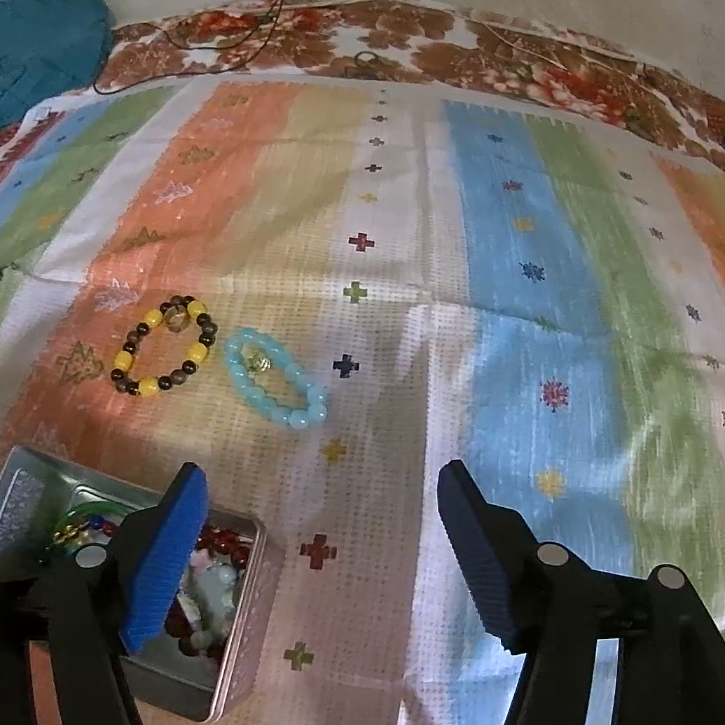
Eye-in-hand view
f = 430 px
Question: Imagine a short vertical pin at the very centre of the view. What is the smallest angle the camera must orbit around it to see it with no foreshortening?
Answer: 58 degrees

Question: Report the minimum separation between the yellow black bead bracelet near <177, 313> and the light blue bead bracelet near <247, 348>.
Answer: 12 millimeters

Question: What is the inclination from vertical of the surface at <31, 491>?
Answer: 3 degrees

